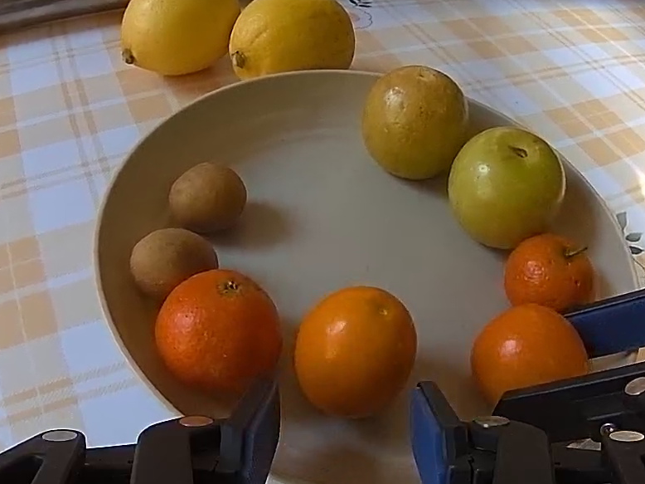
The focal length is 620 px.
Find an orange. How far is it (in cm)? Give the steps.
Location: (355, 350)
Endpoints: (344, 417), (365, 286)
Apparent span = √((365 - 344)² + (417 - 286)²) = 133 px
True span ≈ 3.7 cm
Depth = focal length · true span / apparent span = 620 · 3.7 / 133 = 17.2 cm
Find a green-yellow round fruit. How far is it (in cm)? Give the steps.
Location: (506, 188)
Endpoints: (477, 241), (531, 133)
Apparent span = √((531 - 477)² + (241 - 133)²) = 121 px
True span ≈ 4.8 cm
Depth = focal length · true span / apparent span = 620 · 4.8 / 121 = 24.6 cm
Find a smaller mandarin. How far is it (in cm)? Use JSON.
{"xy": [548, 271], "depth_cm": 21.0}
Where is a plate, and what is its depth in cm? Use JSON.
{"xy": [353, 217], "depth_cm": 24.9}
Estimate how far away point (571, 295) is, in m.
0.21
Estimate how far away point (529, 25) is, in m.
0.41
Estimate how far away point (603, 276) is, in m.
0.23
